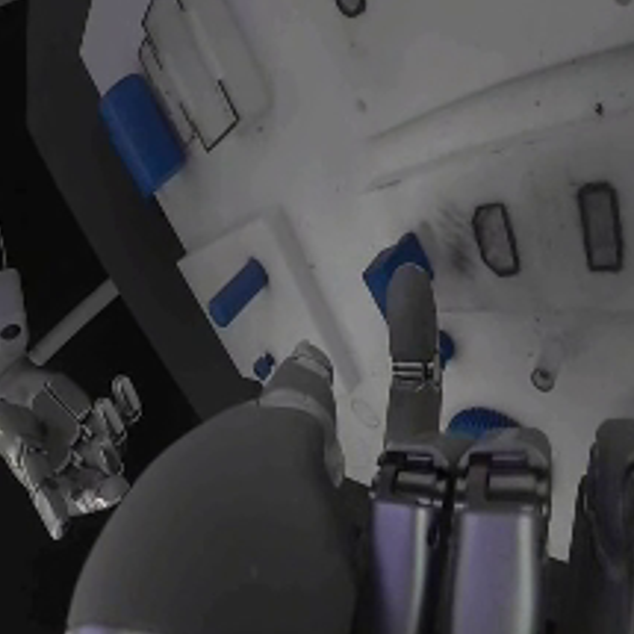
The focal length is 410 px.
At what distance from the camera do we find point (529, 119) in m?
0.11

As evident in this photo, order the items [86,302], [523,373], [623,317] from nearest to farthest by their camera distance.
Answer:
[623,317]
[523,373]
[86,302]

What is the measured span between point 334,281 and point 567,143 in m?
0.14

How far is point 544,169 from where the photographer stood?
0.11 metres

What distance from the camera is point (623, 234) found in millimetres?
99

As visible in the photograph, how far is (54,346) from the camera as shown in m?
1.23

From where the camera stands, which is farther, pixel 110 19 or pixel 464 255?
pixel 110 19

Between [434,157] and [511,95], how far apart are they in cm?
3.7

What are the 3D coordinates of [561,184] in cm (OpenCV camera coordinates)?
(7.3, -3.5, 10.8)

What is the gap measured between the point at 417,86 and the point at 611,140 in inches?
2.46

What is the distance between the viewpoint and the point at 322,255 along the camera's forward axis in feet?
0.72

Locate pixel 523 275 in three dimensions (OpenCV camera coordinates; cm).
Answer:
(7.3, -1.4, 13.3)

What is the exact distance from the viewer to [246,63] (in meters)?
0.18

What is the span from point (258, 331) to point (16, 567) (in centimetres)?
125.7

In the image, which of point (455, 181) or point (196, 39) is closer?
point (455, 181)

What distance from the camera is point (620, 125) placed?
0.291ft

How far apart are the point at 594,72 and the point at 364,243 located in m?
0.12

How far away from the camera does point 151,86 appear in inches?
9.17

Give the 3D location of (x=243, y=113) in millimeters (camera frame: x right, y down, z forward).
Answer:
(-34, -75, 178)

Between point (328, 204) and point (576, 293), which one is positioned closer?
point (576, 293)

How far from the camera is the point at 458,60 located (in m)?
0.11

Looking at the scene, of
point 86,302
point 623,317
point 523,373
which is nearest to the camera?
point 623,317

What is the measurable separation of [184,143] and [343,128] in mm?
115
